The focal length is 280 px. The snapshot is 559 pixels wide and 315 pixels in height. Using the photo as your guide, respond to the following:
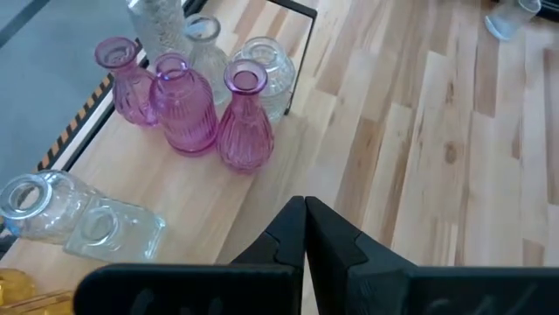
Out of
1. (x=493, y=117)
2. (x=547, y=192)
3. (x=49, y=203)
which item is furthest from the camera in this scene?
(x=493, y=117)

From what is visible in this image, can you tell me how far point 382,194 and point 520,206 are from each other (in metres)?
0.215

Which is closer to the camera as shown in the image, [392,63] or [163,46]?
[163,46]

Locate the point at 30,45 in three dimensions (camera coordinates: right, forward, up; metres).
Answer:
(-1.272, 1.420, 0.583)

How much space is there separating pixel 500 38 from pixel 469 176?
32.9 cm

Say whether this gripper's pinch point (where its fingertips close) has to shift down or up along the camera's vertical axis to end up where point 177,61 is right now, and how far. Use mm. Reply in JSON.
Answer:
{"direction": "up", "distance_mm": 107}

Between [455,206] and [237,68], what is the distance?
0.366 meters

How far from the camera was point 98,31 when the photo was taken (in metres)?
1.496

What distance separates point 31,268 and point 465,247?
0.513 meters

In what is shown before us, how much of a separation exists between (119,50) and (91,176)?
0.151 meters

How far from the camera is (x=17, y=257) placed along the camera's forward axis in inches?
11.05

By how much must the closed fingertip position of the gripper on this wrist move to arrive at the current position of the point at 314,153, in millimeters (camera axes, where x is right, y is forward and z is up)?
(39, 304, 29)

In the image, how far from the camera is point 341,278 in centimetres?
6.2

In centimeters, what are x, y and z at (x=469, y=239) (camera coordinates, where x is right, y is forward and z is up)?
(26.2, 38.9, -11.0)

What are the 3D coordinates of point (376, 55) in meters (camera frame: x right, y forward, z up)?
(0.170, 0.501, 0.186)

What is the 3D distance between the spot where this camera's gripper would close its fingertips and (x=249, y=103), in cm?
14.9

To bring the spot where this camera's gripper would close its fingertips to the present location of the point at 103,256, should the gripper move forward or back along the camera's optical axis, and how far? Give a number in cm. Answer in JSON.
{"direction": "forward", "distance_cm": 13.6}

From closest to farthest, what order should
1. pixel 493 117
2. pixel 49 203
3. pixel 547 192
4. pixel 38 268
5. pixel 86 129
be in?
1. pixel 49 203
2. pixel 38 268
3. pixel 86 129
4. pixel 547 192
5. pixel 493 117

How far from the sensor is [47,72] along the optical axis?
4.506ft

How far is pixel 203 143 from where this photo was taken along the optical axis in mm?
327

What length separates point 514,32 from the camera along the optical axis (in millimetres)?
551

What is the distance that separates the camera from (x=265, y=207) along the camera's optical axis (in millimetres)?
375

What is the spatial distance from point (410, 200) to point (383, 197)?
0.040 m

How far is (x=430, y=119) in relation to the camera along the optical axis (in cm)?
46.1

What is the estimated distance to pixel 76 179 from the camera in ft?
0.818

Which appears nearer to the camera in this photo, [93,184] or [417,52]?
[93,184]

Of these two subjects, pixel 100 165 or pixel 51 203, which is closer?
pixel 51 203
